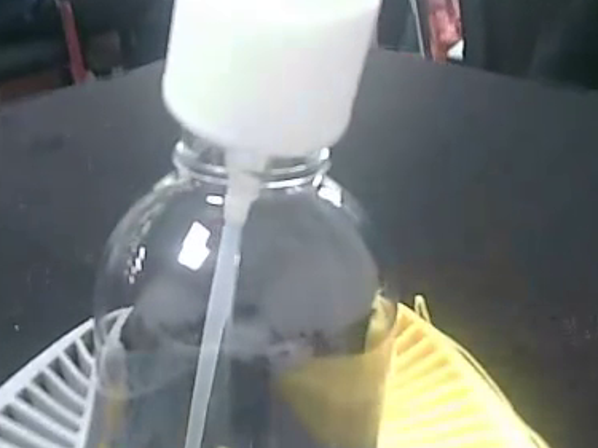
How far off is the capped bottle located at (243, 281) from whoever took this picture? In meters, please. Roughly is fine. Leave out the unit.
0.09

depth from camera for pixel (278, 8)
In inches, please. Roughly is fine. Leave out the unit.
3

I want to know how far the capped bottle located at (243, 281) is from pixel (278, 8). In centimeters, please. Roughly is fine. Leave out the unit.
3

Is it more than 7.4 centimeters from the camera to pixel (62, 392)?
yes

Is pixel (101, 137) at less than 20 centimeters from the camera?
no

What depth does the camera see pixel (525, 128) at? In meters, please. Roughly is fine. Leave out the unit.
0.38

